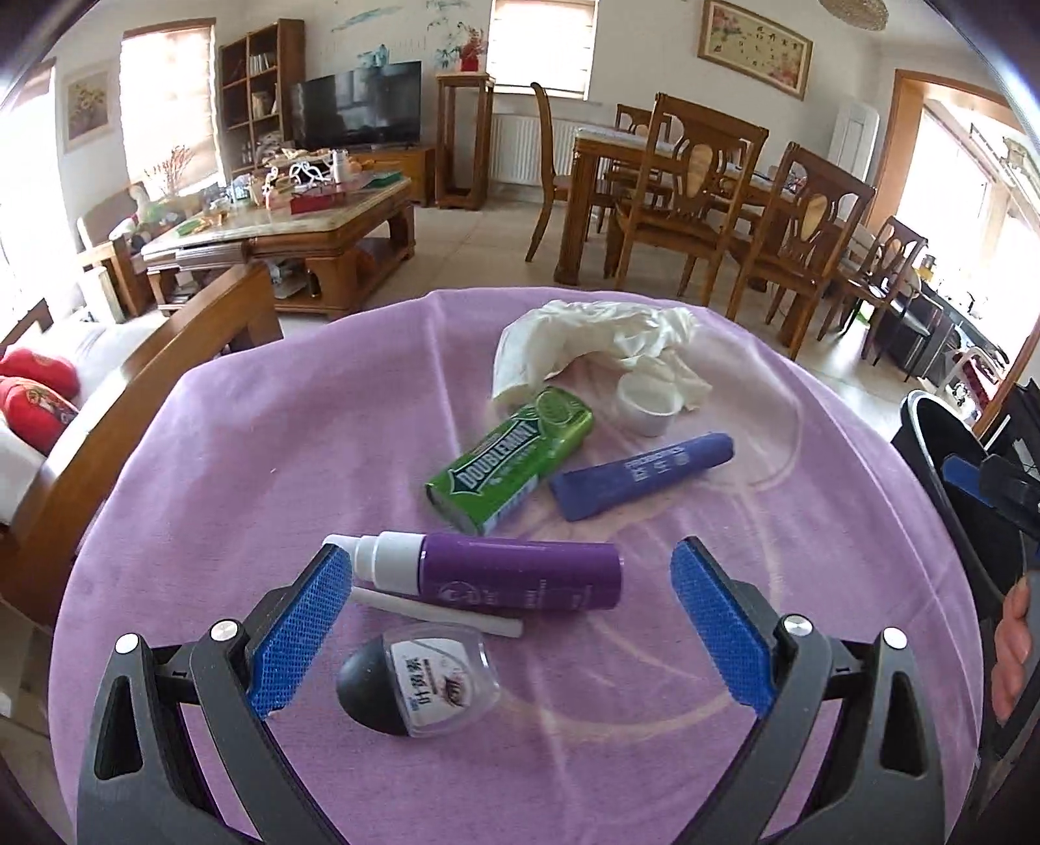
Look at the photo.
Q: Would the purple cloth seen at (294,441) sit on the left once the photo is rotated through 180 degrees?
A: no
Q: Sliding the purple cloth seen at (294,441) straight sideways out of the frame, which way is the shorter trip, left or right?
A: left
